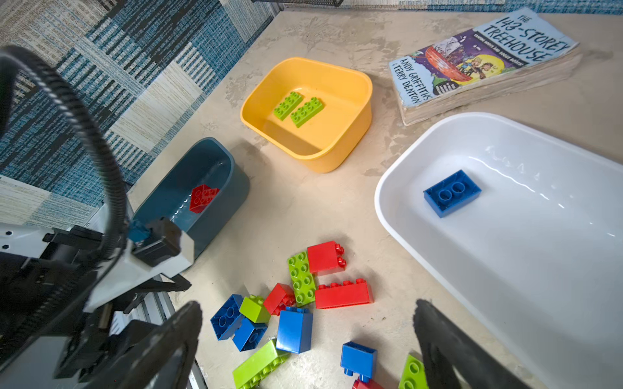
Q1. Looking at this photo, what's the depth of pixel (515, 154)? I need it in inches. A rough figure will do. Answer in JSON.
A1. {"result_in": 9}

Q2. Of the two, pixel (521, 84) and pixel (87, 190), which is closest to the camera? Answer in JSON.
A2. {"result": "pixel (521, 84)"}

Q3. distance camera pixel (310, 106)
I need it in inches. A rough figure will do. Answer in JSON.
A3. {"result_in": 17}

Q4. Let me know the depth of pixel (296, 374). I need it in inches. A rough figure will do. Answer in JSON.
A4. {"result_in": 11}

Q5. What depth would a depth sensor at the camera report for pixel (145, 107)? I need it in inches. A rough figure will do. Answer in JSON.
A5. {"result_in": 25}

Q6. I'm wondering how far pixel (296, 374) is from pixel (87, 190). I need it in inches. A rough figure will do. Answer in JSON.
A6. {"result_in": 30}

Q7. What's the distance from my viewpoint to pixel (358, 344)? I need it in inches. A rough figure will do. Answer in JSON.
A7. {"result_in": 10}

